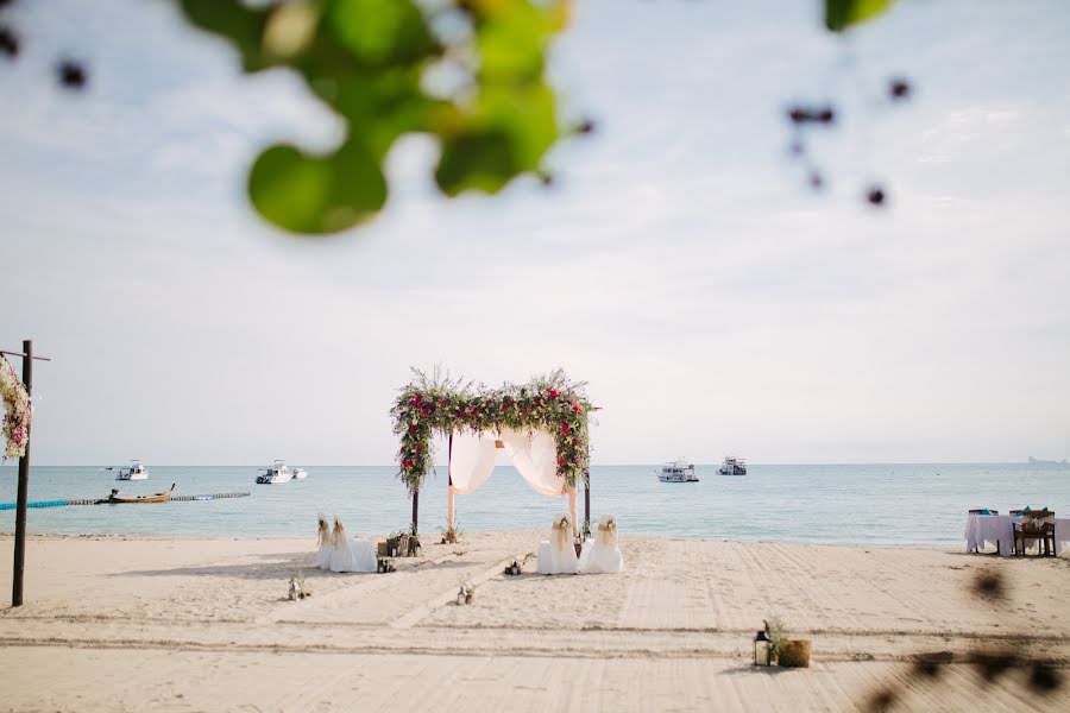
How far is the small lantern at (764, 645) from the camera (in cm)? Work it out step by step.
Opposite edges: (762, 628), (762, 666)
Real span ≈ 39.1 cm
Span in the image = 666 - 628 = 38 px
Focal length ≈ 760 px
Depth = focal length * real span / span in the image = 760 * 39.1 / 38 = 782.0 cm
